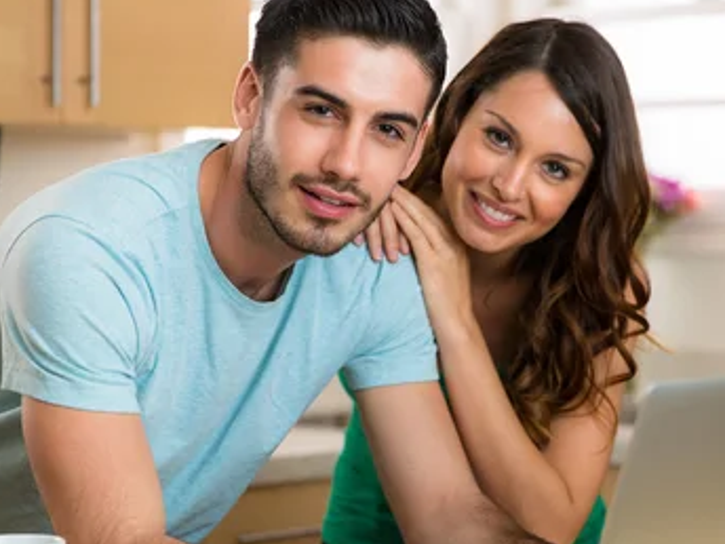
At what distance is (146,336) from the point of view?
1.83 meters

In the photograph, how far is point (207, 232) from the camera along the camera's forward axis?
1952 mm

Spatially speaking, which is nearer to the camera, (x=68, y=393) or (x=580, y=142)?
(x=68, y=393)

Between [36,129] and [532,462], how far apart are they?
5.86 ft

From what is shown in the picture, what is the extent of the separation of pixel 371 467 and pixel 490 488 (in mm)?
246

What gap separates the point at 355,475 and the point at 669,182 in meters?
1.82

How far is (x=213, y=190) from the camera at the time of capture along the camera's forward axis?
6.44 ft

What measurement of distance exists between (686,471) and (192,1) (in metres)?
2.39

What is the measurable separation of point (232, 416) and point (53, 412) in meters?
0.37

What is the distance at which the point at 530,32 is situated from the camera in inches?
100

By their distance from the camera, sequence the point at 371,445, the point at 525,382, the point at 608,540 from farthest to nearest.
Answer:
1. the point at 525,382
2. the point at 371,445
3. the point at 608,540

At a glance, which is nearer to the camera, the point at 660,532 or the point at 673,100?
the point at 660,532

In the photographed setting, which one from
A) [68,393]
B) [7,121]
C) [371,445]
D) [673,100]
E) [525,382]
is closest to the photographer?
[68,393]

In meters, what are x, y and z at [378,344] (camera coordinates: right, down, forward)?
(0.02, 0.08, 2.11)

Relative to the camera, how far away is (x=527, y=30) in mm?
2553

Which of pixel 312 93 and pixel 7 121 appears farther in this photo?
pixel 7 121

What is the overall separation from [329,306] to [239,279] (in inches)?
5.0

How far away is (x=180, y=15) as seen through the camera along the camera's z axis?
143 inches

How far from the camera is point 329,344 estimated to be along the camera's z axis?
2.06m

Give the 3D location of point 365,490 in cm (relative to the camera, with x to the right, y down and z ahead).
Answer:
(0, 29, 256)

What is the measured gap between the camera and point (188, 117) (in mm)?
3659

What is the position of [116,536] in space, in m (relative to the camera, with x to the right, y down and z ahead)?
(-0.21, 0.23, 1.66)

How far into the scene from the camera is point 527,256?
2.58 metres
